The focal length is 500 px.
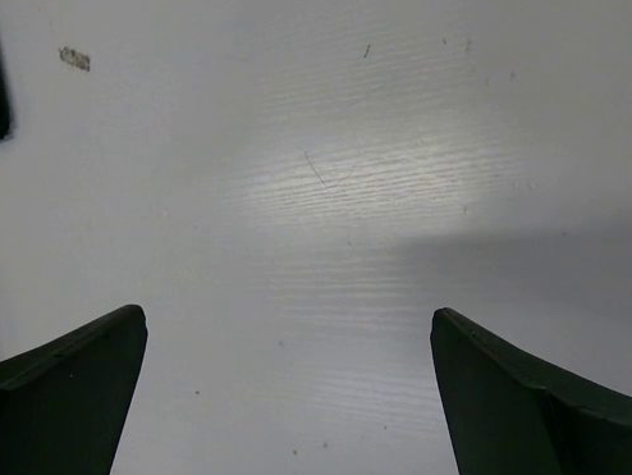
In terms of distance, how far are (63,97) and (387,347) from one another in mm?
270

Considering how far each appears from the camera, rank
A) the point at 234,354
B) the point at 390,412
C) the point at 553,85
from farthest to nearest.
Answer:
the point at 234,354 > the point at 390,412 > the point at 553,85

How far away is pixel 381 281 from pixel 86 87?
0.232 meters

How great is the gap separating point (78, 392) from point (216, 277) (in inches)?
7.67

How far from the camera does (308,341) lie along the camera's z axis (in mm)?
275

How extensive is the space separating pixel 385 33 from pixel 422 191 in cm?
7.4

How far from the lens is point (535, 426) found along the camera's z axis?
8.2 centimetres

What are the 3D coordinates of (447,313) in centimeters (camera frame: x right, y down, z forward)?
(3.6, 2.1, 13.6)

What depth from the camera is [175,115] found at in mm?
296

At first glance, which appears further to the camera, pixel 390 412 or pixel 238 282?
pixel 238 282

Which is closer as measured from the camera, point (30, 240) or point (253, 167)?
point (253, 167)

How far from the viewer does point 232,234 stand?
0.948ft

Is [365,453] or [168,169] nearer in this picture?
[365,453]

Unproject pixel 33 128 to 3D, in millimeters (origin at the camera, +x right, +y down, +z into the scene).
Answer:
(-203, -78, 357)

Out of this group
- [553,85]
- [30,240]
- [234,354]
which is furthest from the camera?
[30,240]

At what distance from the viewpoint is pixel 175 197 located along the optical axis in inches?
11.99

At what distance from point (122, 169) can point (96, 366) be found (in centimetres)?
23.4

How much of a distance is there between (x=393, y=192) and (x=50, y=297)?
0.282 metres

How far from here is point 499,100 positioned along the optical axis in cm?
21.6

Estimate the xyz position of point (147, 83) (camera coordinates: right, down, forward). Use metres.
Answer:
(-0.102, -0.093, 0.303)

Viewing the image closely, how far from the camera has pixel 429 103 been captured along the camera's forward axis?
0.752 ft

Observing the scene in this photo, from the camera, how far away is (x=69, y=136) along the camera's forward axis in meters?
0.341

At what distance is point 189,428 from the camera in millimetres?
326
